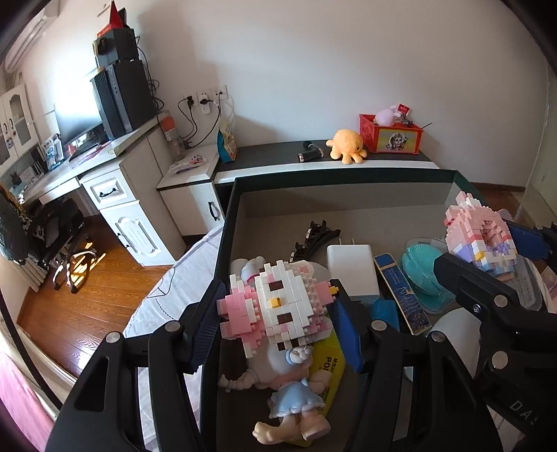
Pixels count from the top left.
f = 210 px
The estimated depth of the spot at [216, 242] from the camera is 0.227 m.
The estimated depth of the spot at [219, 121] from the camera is 1.053 m.
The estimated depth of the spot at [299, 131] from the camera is 1.127 m.
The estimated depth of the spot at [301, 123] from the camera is 1.092 m.
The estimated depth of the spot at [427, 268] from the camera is 0.138 m.
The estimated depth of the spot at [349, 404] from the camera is 0.100 m.
